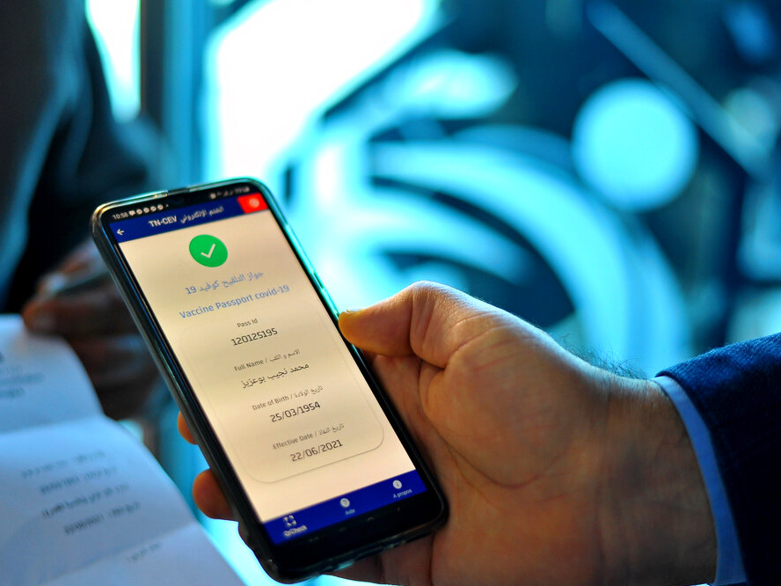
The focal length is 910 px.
Question: I'm curious how wide the smartphone at [267, 378] is. (in centimeters) A rough figure will do. Digits only.
Answer: 6

Question: wondering how long the smartphone at [267, 378] is
(in centimeters) A rough figure will do. Digits only.
Answer: 15

